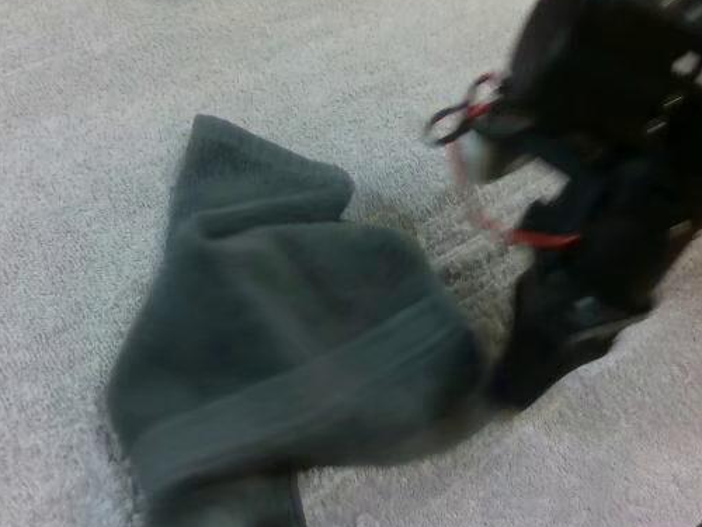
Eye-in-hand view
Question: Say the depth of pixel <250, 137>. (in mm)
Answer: 484 millimeters.

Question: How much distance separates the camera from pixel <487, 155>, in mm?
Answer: 355 millimeters.

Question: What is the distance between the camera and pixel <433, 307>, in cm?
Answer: 44.2 centimeters.

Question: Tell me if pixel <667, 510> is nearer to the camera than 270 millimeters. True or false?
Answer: False.

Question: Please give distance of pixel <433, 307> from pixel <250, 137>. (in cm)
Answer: 14.3 centimeters.

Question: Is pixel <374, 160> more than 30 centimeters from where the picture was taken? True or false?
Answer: True.

